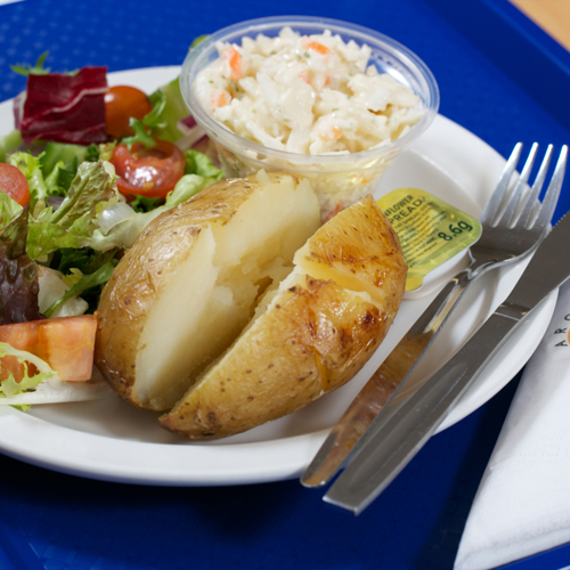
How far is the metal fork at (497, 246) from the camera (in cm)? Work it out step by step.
Endpoints: (536, 144), (316, 486)
Real size ≈ 12.9 cm
Size in the image = √((536 − 316)² + (486 − 144)²) = 407 px
Focal length ≈ 1610 px
Distance from the camera = focal length × real size / size in the image = 1610 × 12.9 / 407 = 51.0 cm
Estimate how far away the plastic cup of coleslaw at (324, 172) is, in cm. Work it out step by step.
Endpoints: (181, 94), (438, 94)
Real size ≈ 8.9 cm
Size in the image = 438 − 181 = 257 px
Distance from the camera = focal length × real size / size in the image = 1610 × 8.9 / 257 = 55.8 cm
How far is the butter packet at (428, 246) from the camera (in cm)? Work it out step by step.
Endpoints: (388, 192), (419, 288)
Real size ≈ 3.4 cm
Size in the image = √((419 − 388)² + (288 − 192)²) = 101 px
Distance from the camera = focal length × real size / size in the image = 1610 × 3.4 / 101 = 54.2 cm
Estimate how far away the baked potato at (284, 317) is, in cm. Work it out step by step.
Endpoints: (99, 303), (400, 303)
Real size ≈ 8.9 cm
Size in the image = 400 − 99 = 301 px
Distance from the camera = focal length × real size / size in the image = 1610 × 8.9 / 301 = 47.6 cm
